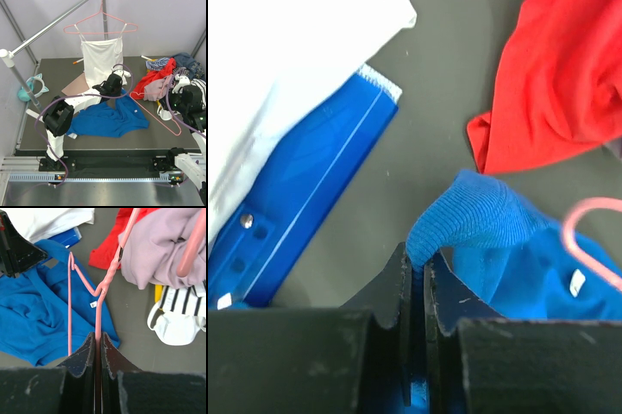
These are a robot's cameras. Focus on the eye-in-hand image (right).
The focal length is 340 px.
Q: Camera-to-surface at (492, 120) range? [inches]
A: 8.7 inches
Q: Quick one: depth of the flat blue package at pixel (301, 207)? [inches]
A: 8.1 inches
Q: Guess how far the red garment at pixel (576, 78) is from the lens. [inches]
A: 8.0 inches
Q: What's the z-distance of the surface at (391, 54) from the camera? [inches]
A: 8.7 inches
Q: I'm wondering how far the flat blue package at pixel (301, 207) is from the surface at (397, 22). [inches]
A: 5.0 inches
